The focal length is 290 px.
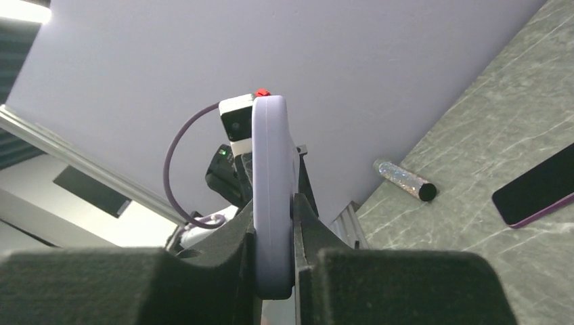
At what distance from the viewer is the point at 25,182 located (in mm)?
2866

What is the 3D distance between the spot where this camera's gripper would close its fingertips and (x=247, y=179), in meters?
0.160

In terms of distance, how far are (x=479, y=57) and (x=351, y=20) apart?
0.320 m

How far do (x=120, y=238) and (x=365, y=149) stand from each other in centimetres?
298.9

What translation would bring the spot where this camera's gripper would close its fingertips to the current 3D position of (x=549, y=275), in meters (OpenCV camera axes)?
(0.299, 0.112, 0.182)

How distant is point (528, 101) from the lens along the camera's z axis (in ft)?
1.632

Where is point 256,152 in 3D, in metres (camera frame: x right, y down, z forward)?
(-0.013, -0.003, 0.104)

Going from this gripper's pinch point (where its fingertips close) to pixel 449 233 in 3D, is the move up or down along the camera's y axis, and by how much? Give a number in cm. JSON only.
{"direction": "down", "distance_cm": 10.1}

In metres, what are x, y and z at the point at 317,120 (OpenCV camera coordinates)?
(0.064, -0.103, 0.741)

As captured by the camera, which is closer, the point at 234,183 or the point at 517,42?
the point at 234,183

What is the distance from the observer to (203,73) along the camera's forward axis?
698 millimetres

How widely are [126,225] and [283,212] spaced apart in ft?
11.349

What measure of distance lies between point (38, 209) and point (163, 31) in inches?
120.99

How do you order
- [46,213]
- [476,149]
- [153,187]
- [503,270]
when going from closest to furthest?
[503,270] < [476,149] < [153,187] < [46,213]

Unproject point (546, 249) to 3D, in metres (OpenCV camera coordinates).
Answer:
(0.306, 0.106, 0.349)

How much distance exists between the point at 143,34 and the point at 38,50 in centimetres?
25.4

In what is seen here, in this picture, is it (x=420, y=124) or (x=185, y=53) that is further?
(x=420, y=124)

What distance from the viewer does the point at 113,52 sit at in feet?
2.226

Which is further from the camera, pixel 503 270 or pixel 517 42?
pixel 517 42

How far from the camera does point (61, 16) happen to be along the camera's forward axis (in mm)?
652

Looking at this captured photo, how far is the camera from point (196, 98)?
71.8 centimetres

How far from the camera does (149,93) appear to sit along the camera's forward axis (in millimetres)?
713

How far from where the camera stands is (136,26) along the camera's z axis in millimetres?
660

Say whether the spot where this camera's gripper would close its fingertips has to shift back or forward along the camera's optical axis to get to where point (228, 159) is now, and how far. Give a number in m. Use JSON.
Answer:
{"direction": "forward", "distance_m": 0.225}

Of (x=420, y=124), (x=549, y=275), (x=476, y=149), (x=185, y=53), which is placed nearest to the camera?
(x=549, y=275)

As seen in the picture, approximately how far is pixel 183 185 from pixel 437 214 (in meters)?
0.620

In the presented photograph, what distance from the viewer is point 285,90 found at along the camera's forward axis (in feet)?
2.341
